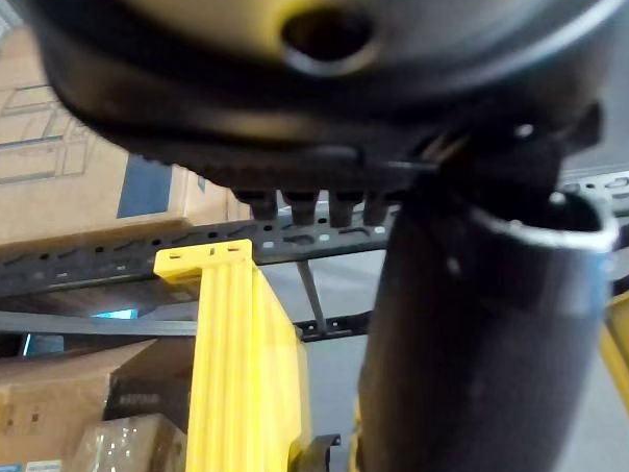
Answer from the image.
What is the Euclidean distance between the spot at pixel (x=92, y=450) and the spot at pixel (x=518, y=46)? Give it in centimeters. Just the number.
=> 49.3
How far away does the spot at pixel (x=94, y=116) sit from the point where this was shot? Give it in centimeters. Just the number.
=> 4.9
Estimate the distance from the camera to the spot at pixel (x=141, y=217). Give it in centimeters. Just the number.
=> 46.1
Distance of the spot at pixel (x=266, y=133) from the lens? Give it in centimeters. Just the number.
=> 4.9
Tell me the depth offset from the spot at pixel (x=92, y=450) to the spot at pixel (x=120, y=411). Give it in centimeters. Just the number.
=> 9.1
